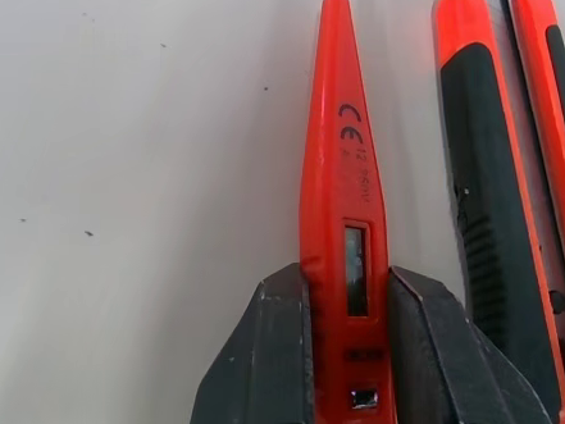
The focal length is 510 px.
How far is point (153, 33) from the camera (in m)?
0.106
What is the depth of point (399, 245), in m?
0.108
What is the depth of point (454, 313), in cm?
7.8
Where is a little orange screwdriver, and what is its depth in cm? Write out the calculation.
Position in the image: (343, 235)
Edge pixels: (300, 238), (386, 234)
Size in pixels = sqrt((386 - 300)^2 + (238 - 234)^2) = 86 px
True size ≈ 1.6 cm
Distance from the camera = focal length * true size / size in pixels = 510 * 1.6 / 86 = 9.5 cm
